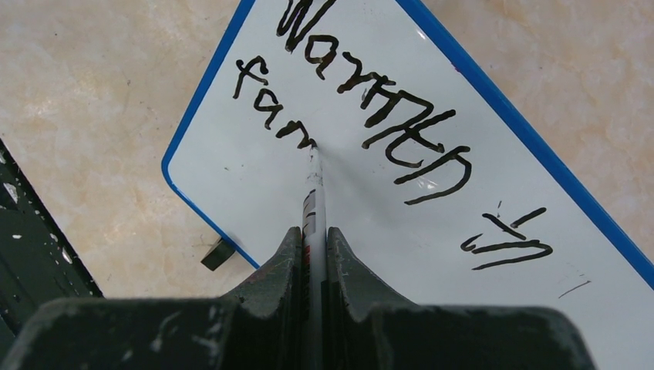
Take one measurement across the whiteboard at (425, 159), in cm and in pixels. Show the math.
Real span ≈ 21.1 cm
Opposite edges: (196, 92), (603, 211)
Span in pixels = √((603 - 196)² + (211 - 92)²) = 424 px
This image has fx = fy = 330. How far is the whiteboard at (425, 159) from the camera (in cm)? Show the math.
Distance = focal length · real span / span in pixels = 330 · 21.1 / 424 = 16.4 cm
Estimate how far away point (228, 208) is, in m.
0.236
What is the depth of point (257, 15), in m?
0.153
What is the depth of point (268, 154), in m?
0.197
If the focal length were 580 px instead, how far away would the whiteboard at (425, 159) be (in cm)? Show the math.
Distance = focal length · real span / span in pixels = 580 · 21.1 / 424 = 28.9 cm
